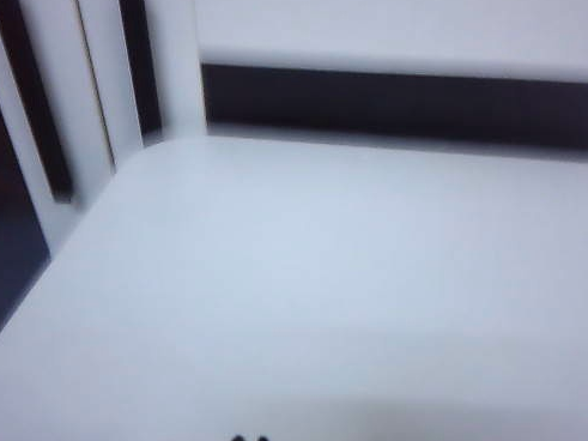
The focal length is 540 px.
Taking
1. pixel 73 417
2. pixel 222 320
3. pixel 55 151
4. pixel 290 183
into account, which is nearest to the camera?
pixel 73 417

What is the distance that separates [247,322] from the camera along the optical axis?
0.223 metres

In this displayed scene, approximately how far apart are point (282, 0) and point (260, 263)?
0.517ft

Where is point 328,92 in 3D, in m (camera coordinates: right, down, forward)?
(0.022, -0.080, 0.347)

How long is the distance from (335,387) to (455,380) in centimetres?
4.5

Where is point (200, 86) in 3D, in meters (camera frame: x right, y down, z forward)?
(-0.060, -0.085, 0.353)

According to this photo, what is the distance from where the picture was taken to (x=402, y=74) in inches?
13.17

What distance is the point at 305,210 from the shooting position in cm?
28.7

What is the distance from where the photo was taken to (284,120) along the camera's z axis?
362 millimetres

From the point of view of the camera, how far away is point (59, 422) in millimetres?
184

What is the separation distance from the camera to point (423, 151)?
342 mm

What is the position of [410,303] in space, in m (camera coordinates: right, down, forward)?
(0.050, 0.036, 0.234)

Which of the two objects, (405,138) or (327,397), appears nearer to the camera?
(327,397)

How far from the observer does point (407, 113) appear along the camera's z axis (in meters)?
0.351

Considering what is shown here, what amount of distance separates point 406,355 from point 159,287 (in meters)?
0.109

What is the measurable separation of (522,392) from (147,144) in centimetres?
27.5

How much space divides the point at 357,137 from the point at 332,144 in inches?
0.69

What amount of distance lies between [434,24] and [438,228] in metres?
0.121

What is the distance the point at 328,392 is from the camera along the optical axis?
0.644 feet

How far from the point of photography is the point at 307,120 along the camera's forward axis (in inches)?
14.18

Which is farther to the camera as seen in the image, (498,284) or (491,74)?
(491,74)

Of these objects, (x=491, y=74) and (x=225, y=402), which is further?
(x=491, y=74)

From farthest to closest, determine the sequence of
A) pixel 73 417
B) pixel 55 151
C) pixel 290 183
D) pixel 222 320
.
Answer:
pixel 55 151, pixel 290 183, pixel 222 320, pixel 73 417
